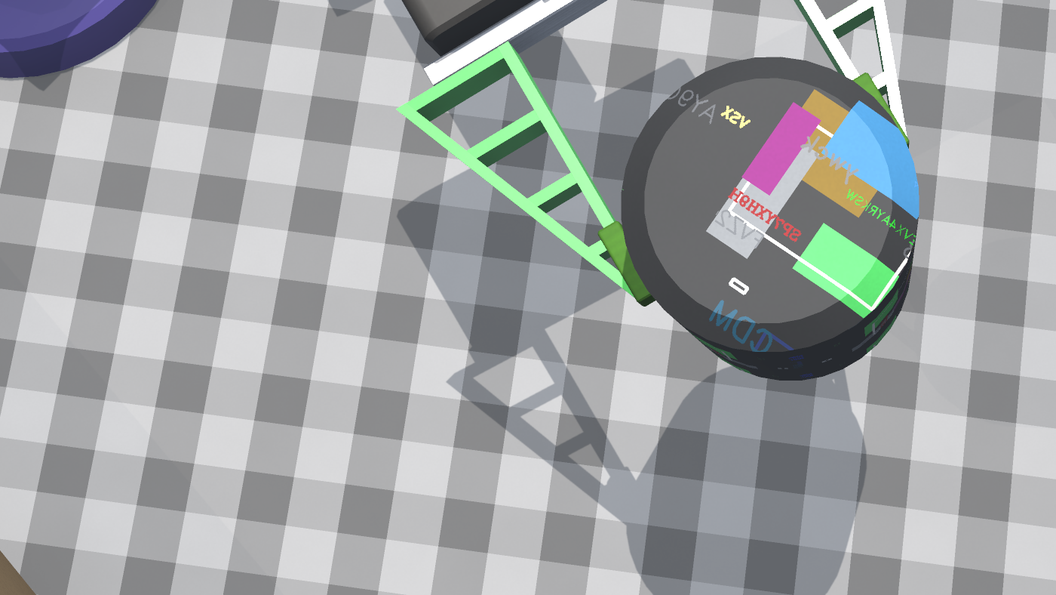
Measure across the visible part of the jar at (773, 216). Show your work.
Actual size ≈ 6.7 cm
Edges: (620, 195), (915, 237)
Apparent size = √((915 - 620)² + (237 - 195)²) = 298 px
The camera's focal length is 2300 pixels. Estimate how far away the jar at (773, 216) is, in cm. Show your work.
Distance from the camera = focal length × actual size / apparent size = 2300 × 6.7 / 298 = 51.7 cm
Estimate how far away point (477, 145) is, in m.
0.595
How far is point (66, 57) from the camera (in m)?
0.950
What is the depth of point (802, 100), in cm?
51.6
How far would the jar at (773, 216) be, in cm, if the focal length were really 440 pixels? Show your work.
Distance from the camera = focal length × actual size / apparent size = 440 × 6.7 / 298 = 9.9 cm
